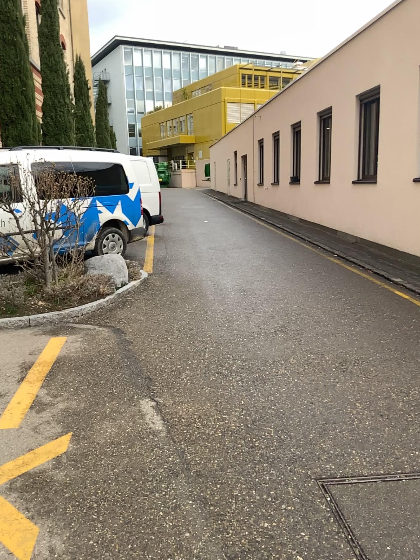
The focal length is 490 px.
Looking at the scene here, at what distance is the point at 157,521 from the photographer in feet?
7.34

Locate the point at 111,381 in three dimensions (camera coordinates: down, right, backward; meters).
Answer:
(0.75, -0.73, -3.66)

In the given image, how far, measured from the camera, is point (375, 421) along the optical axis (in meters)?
3.12

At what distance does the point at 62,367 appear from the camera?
12.8 feet

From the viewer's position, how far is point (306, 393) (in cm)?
350

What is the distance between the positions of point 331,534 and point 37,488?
1.41m

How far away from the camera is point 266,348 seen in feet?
14.2

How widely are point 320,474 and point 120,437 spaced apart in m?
1.14

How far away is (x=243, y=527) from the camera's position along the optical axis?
2206 mm

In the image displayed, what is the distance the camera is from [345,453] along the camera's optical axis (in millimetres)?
2781

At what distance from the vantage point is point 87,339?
4.53 metres

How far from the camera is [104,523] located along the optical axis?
87.4 inches

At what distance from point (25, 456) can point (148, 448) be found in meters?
0.79

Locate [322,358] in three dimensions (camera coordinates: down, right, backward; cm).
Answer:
(65, 94, -413)

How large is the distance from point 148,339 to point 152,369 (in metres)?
0.68

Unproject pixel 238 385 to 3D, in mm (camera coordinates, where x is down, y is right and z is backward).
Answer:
(770, 210, -3600)

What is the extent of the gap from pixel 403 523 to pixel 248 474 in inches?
29.8

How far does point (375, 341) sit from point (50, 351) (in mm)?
2891
